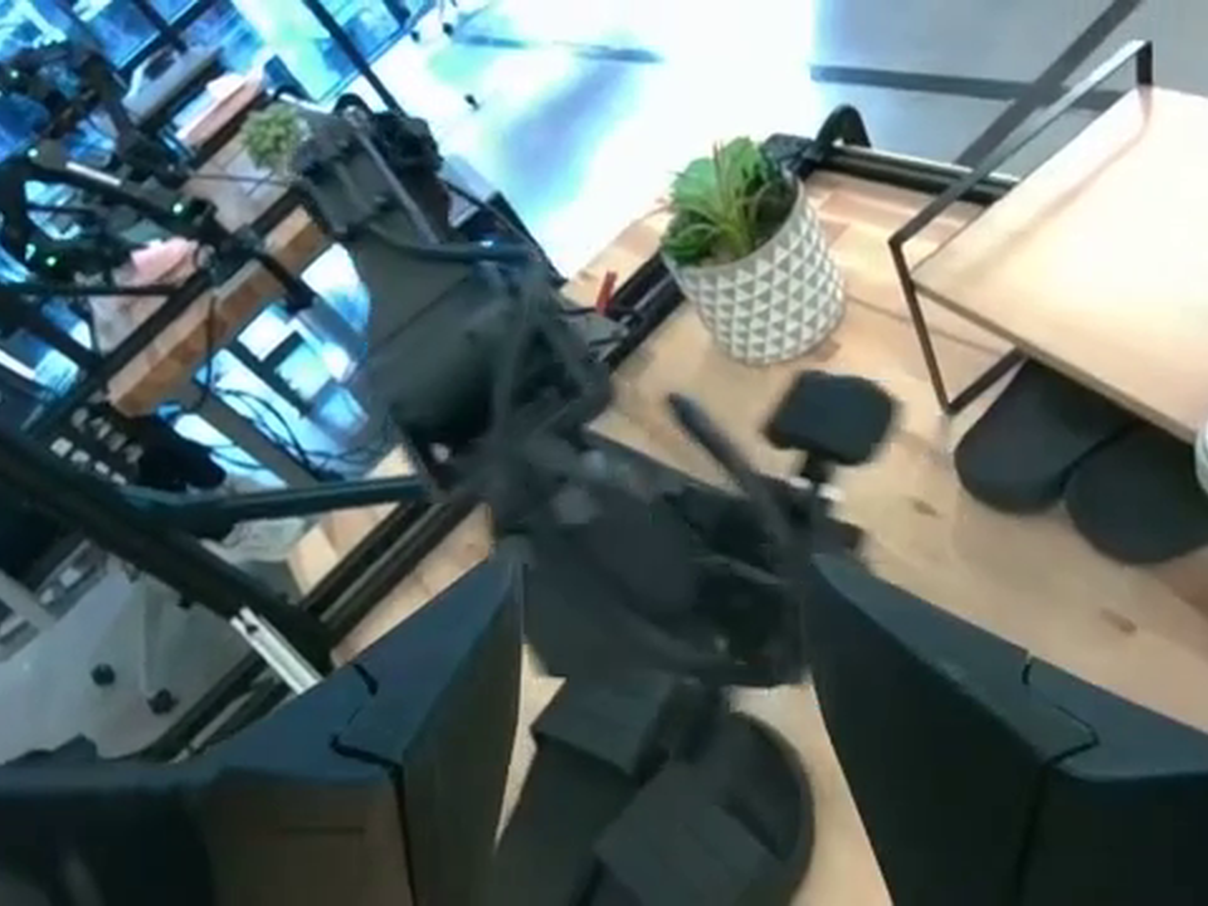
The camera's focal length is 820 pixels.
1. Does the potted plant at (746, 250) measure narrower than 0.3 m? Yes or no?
Yes.
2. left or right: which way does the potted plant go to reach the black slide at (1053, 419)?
Right.
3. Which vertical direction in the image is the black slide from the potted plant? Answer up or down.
Down.
